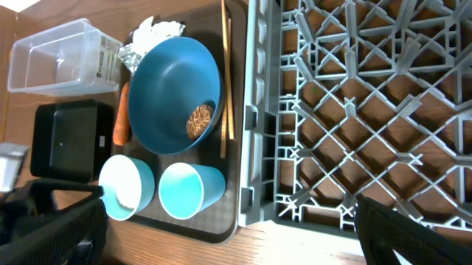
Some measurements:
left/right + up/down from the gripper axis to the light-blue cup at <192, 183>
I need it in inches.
2.7 inches left and 6.7 inches down.
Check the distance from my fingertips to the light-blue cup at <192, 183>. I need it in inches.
12.2 inches.
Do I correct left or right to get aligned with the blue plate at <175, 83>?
Left.
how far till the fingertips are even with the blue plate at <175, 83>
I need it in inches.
15.0 inches.
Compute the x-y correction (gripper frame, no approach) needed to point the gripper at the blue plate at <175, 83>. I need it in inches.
4.4 inches left and 1.4 inches down.
